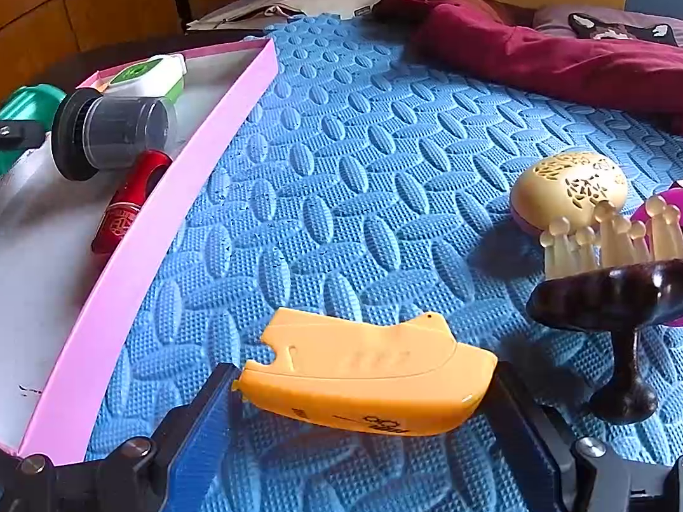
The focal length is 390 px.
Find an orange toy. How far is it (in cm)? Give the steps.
Position in the image: (403, 378)
Edges: (272, 361), (490, 380)
Size in pixels = sqrt((490 - 272)^2 + (380 - 361)^2) = 219 px
Real size ≈ 5.9 cm
Depth = focal length * real size / size in pixels = 390 * 5.9 / 219 = 10.5 cm
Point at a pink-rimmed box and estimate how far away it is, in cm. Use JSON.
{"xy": [40, 373], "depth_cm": 11.8}
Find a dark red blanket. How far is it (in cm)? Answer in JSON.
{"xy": [633, 83], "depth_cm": 21.3}
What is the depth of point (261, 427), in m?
0.113
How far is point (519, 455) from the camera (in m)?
0.081
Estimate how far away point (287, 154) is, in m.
0.205
